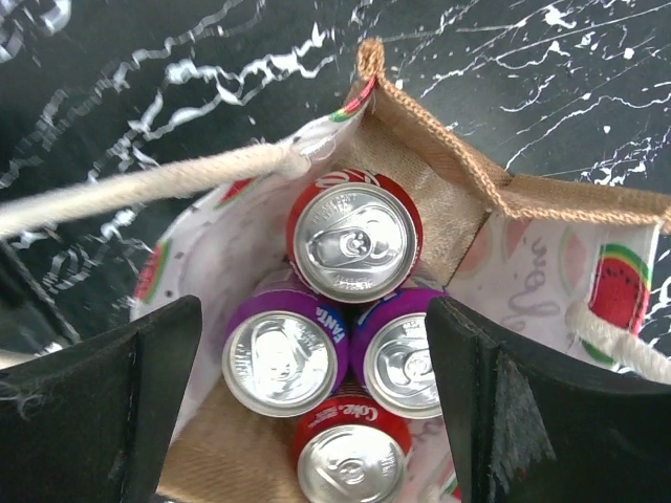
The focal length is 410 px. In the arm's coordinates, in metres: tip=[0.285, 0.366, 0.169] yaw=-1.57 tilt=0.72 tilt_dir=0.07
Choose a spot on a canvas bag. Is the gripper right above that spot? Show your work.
Canvas bag: at (226, 456)
Spot straight below the gripper: (320, 280)
Gap right in the image ≈ -0.044 m
Gap up in the image ≈ -0.088 m
Image right, in the arm's axes = (cos(yaw), sin(yaw)) = (cos(-1.57), sin(-1.57)) = (0.001, -1.000)
Image up, in the arm's axes = (-sin(yaw), cos(yaw)) = (1.000, 0.001)
Move = gap right * image right + gap up * image up = -0.044 * (0.001, -1.000) + (-0.088) * (1.000, 0.001) = (-0.088, 0.044) m
Target = tip + move = (0.285, 0.366) + (-0.088, 0.044) = (0.197, 0.410) m
Distance to move = sqrt((-0.088)^2 + 0.044^2) = 0.098 m
Lined up (within 0.02 m)? 0.098 >= 0.02, so no
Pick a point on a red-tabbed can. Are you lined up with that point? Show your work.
Red-tabbed can: at (352, 445)
Spot straight below the gripper: (320, 280)
Gap right in the image ≈ 0.016 m
Gap up in the image ≈ -0.085 m
Image right, in the arm's axes = (cos(yaw), sin(yaw)) = (cos(-1.57), sin(-1.57)) = (0.001, -1.000)
Image up, in the arm's axes = (-sin(yaw), cos(yaw)) = (1.000, 0.001)
Move = gap right * image right + gap up * image up = 0.016 * (0.001, -1.000) + (-0.085) * (1.000, 0.001) = (-0.085, -0.016) m
Target = tip + move = (0.285, 0.366) + (-0.085, -0.016) = (0.200, 0.350) m
Distance to move = sqrt((-0.085)^2 + (-0.016)^2) = 0.086 m
Lined up (within 0.02 m)? 0.086 >= 0.02, so no
